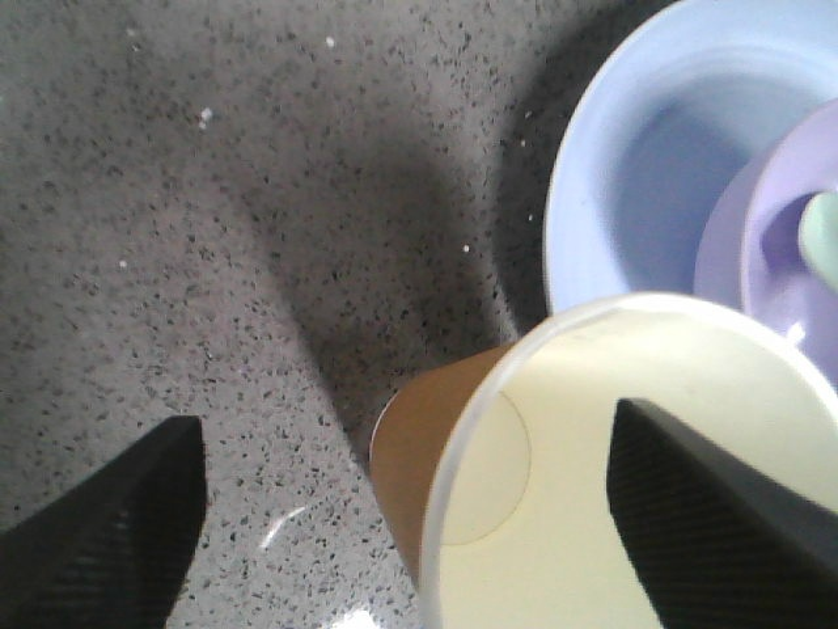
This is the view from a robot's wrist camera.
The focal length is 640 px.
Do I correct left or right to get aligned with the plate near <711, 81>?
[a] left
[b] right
b
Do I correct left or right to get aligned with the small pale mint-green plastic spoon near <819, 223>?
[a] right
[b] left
a
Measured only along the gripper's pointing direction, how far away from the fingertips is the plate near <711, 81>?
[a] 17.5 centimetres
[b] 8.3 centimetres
a
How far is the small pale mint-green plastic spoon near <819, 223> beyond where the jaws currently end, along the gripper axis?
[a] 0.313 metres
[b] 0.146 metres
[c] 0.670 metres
b
